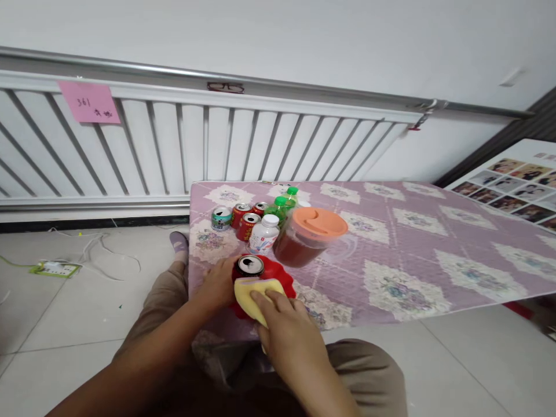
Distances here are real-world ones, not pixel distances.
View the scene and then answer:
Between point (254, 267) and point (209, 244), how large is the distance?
217 millimetres

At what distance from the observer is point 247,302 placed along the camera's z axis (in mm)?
304

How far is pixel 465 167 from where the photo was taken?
1.58 m

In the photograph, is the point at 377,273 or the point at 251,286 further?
the point at 377,273

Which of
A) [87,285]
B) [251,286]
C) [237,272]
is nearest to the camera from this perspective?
[251,286]

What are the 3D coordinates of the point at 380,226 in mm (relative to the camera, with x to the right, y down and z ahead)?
(389, 97, 843)

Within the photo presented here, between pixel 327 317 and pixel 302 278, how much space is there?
0.11 m

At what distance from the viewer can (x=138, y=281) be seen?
2.651 ft

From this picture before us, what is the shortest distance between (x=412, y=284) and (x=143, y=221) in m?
1.32

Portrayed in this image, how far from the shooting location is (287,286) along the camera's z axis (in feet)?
1.45

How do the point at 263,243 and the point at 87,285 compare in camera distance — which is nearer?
the point at 263,243

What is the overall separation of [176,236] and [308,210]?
2.626ft

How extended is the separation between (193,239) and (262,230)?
0.24 meters

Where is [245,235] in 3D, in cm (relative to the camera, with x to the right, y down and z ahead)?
(-10.0, 10.7, 53.8)

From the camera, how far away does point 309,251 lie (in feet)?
1.57

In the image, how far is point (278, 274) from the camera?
47.6cm

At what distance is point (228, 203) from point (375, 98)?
35.54 inches

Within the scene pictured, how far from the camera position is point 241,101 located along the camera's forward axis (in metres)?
0.63

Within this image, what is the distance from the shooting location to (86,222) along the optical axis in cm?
88.2

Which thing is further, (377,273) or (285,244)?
(377,273)

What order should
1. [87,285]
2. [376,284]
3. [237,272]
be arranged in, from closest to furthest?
1. [237,272]
2. [376,284]
3. [87,285]

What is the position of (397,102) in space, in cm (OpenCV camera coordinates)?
(52.9, -64.9, 100.3)

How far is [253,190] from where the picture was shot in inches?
35.17
